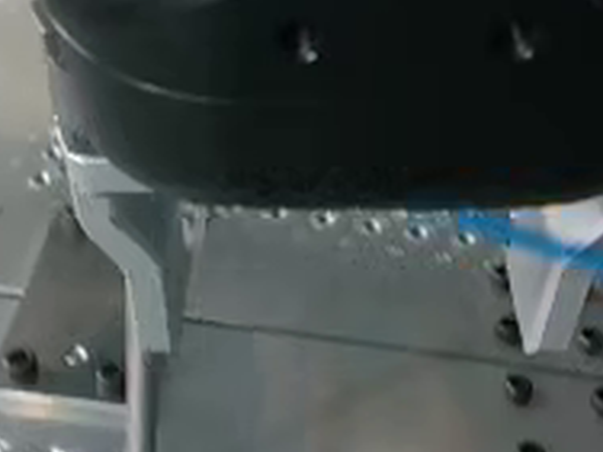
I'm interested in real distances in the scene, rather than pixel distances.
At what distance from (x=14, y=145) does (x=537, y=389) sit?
0.791 feet

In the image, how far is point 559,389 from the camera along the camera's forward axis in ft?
1.159

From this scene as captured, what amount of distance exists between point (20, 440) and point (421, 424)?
0.436 feet

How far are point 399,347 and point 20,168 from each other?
0.178 metres

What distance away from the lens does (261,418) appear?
325mm

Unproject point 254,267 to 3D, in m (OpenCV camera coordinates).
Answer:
(-0.018, 0.016, 0.383)

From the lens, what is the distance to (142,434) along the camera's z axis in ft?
0.882

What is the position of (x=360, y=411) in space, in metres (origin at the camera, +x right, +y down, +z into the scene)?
(0.020, 0.064, 0.333)

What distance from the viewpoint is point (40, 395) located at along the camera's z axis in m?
0.314

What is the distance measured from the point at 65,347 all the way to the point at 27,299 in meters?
0.027

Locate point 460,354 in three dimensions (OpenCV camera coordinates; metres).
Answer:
(0.059, 0.048, 0.361)

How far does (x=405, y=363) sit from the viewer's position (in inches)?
13.90

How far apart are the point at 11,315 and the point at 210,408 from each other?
0.082 m

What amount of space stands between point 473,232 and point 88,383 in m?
0.180

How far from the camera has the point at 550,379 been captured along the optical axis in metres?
0.356

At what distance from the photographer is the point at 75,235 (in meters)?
0.378

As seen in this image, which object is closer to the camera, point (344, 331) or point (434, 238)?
point (344, 331)

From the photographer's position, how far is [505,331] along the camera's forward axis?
36.8cm

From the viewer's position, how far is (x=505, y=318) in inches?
14.69
